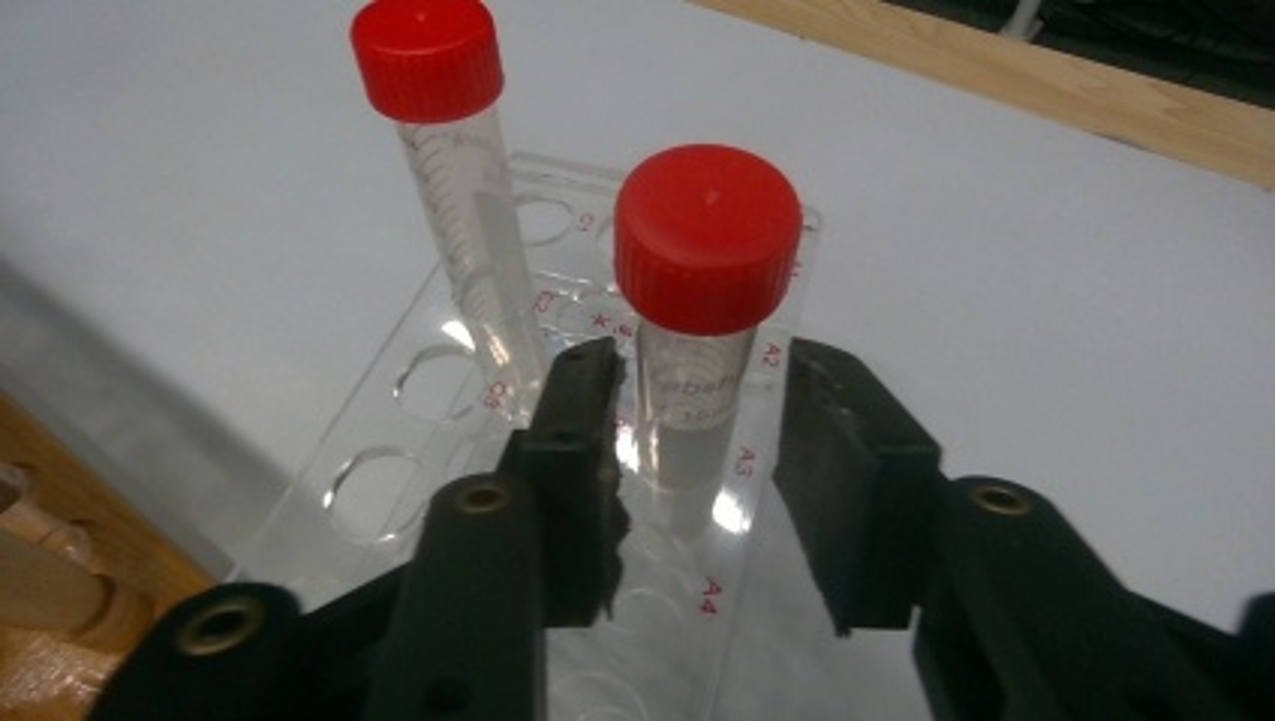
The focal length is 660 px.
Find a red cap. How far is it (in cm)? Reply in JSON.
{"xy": [705, 202], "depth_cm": 7.1}
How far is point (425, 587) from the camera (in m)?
0.057
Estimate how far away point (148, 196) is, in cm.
26.6
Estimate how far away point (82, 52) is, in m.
0.333
